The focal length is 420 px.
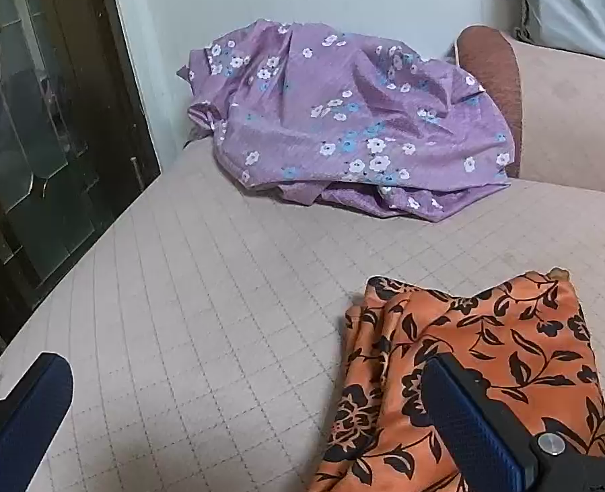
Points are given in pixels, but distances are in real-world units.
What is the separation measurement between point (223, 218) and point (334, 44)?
427mm

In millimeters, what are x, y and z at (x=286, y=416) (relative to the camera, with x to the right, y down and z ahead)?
(-11, 149, 340)

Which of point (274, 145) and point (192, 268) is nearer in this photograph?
point (192, 268)

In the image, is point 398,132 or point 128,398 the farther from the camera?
point 398,132

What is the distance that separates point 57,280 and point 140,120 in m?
0.512

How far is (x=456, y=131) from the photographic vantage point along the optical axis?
1.964ft

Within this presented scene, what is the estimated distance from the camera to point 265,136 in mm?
617

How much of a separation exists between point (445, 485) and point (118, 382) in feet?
1.027

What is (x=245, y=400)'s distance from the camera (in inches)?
13.98

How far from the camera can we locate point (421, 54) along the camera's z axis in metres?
0.895

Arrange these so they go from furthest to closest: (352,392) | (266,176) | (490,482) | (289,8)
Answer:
(289,8)
(266,176)
(352,392)
(490,482)

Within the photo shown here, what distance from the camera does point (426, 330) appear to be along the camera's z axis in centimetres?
34.5

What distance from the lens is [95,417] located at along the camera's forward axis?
332 mm

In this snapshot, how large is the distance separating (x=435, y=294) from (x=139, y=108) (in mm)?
1001

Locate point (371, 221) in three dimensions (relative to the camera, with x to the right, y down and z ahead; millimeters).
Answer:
(96, -34, 570)

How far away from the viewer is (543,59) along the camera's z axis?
0.641 metres

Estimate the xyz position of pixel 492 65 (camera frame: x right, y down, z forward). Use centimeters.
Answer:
(37.1, -33.2, 67.0)

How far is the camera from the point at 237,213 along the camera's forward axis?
0.605 m

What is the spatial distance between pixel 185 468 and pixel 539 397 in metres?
0.292

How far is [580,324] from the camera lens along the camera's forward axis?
1.130 ft

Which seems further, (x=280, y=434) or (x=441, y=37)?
(x=441, y=37)

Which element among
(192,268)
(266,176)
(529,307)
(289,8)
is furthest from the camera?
(289,8)

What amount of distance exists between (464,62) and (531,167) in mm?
245
